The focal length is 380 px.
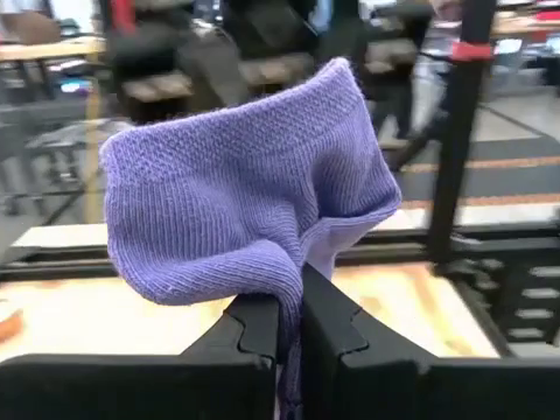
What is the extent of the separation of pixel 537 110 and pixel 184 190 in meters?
4.36

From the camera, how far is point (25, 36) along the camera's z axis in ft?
6.40

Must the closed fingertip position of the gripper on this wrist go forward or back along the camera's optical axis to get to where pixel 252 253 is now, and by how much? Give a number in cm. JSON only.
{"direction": "back", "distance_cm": 2.4}

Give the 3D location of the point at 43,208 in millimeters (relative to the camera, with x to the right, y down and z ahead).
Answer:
(-1558, -11, 2360)

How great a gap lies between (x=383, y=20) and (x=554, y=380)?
8.44 inches

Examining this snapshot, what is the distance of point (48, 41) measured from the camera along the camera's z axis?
1986 mm

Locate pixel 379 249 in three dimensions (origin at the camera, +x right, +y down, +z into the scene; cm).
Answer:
(16.4, 6.5, 64.3)

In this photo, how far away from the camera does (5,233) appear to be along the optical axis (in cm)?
210.2

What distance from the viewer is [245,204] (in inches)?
3.71

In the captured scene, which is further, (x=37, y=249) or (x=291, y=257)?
(x=37, y=249)

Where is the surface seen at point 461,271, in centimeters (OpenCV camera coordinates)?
(27.9, 9.5, 60.5)

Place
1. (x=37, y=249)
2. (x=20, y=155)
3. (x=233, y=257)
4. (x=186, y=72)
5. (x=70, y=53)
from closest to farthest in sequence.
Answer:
(x=233, y=257)
(x=186, y=72)
(x=37, y=249)
(x=70, y=53)
(x=20, y=155)

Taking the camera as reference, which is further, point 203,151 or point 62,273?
point 62,273

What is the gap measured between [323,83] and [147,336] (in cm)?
48.9

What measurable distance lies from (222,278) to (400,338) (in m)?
0.04

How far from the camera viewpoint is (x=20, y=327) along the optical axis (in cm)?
51.4

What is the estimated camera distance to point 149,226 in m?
0.08

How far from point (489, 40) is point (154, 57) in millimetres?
434

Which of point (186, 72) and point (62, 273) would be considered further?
point (62, 273)

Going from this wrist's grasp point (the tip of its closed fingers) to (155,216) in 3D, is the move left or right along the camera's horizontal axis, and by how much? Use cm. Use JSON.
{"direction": "left", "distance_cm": 2.9}

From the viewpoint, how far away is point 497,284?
644mm

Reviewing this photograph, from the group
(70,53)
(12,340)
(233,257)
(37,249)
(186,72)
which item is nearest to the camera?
(233,257)

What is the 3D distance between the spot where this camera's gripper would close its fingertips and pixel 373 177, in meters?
0.04

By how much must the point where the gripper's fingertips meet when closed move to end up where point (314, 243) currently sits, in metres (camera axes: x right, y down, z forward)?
(0.008, -0.010, 0.001)

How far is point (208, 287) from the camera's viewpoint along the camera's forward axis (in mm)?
82

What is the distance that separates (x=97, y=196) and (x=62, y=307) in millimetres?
2170

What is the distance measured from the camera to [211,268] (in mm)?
83
